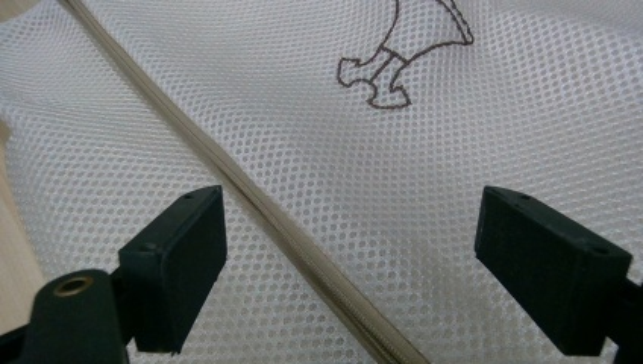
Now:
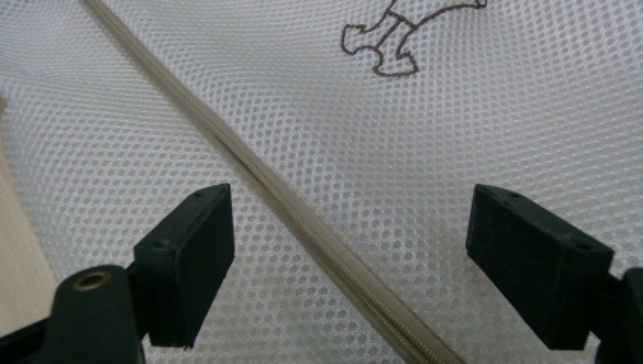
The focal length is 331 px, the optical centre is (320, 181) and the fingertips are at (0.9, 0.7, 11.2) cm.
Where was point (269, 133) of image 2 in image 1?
[269, 165]
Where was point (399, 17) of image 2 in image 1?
[392, 52]
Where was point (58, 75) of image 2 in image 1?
[63, 103]
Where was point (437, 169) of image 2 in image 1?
[429, 199]
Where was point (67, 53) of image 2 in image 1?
[71, 81]
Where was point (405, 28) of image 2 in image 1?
[398, 62]
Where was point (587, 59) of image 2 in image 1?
[566, 96]
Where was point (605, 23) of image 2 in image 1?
[582, 63]
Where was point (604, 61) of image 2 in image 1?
[581, 98]
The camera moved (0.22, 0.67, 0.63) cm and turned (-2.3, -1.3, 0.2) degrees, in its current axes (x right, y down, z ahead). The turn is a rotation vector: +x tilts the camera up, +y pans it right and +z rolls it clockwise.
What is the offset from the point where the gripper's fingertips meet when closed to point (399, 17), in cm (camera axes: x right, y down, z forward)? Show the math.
Same point in image 1: (392, 52)
Lens distortion: small, but the point shifts too little to triangulate reliably
Depth by eye ~ 16.1 cm
Right of the camera = (x - centre x) * depth / focal length = (399 - 320) * 16.1 / 331 = 3.8 cm
Down from the camera = (y - centre y) * depth / focal length = (17 - 181) * 16.1 / 331 = -8.0 cm
Offset = (right, down, depth) - fingertips = (3.8, -8.0, 16.1) - (0.9, 0.7, 11.2) = (2.9, -8.7, 4.9) cm
Between the fingers? no
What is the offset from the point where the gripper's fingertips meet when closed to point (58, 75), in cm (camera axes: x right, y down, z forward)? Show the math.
Same point in image 1: (63, 103)
Lens distortion: small
Corrected for the turn = (63, 103) rotated by (2.3, 1.3, -0.2) degrees = (72, 91)
Disparity in y = 91 - 75 = 16 px
Pixels from centre = 91 - 181 = -90 px
Depth = (focal length * move down - pixels from centre * move ahead) / disparity = (331 * 0.67 - (-90) * 0.63) / 16 = (221.77 - (-56.7)) / 16 = 278.47 / 16 = 17.4 cm
Right of the camera ~ -14.0 cm
Down from the camera ~ -5.7 cm
Offset = (right, down, depth) - fingertips = (-14.0, -5.7, 17.4) - (0.9, 0.7, 11.2) = (-14.9, -6.4, 6.2) cm
Between the fingers? no
